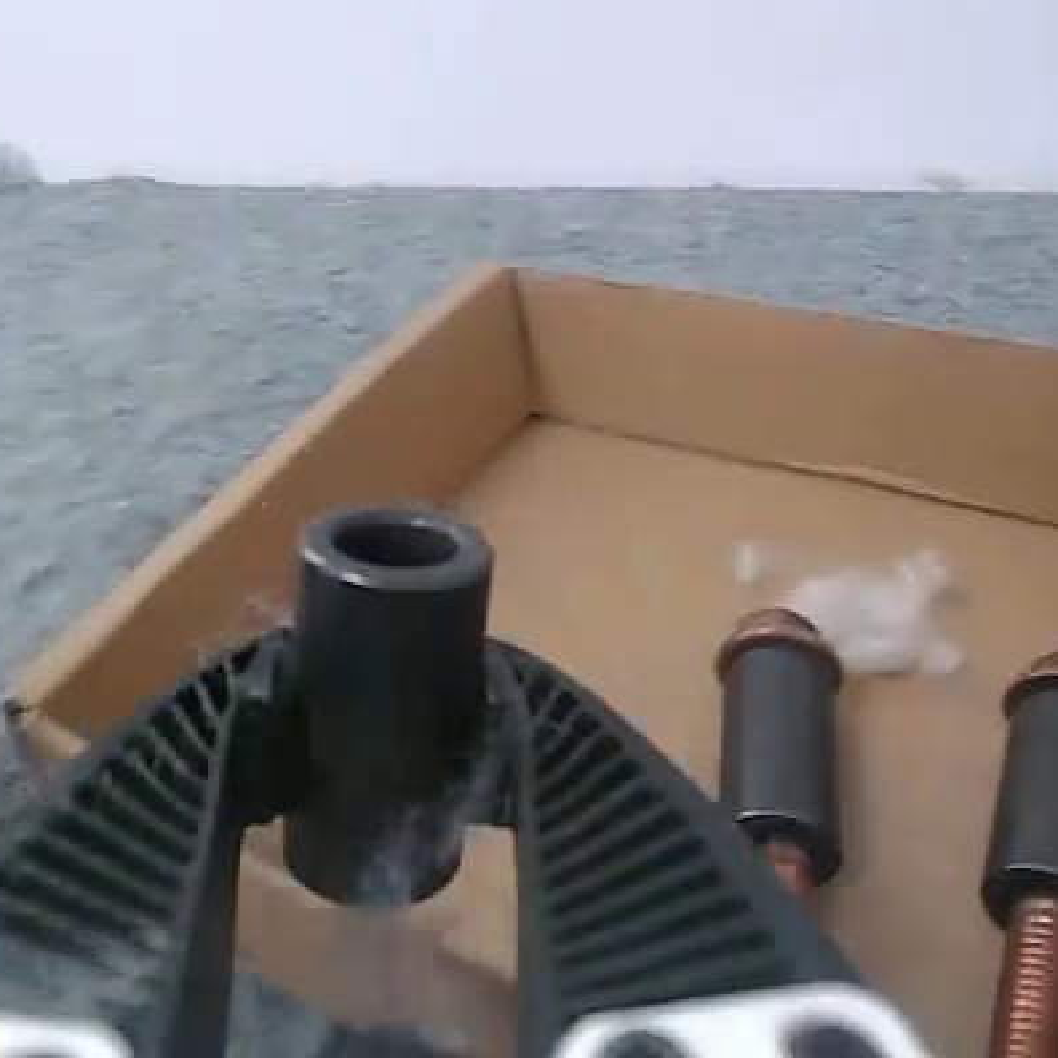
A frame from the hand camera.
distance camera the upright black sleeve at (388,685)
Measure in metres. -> 0.108 m
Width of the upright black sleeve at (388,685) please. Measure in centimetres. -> 1.7 cm
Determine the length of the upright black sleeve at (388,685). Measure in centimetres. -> 3.7 cm
